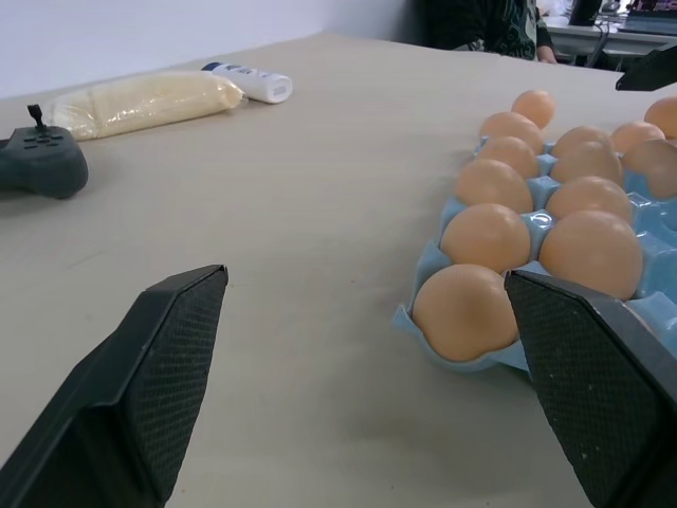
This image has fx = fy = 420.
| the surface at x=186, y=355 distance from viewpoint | 3.0 inches. |
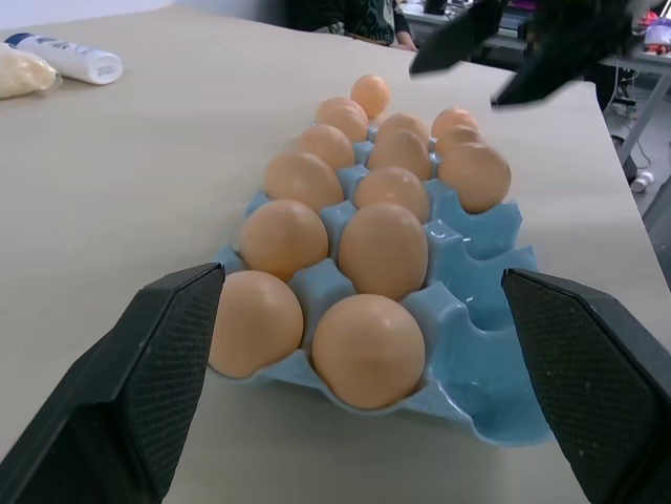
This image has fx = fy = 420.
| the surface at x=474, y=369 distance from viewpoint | 5.6 inches. |
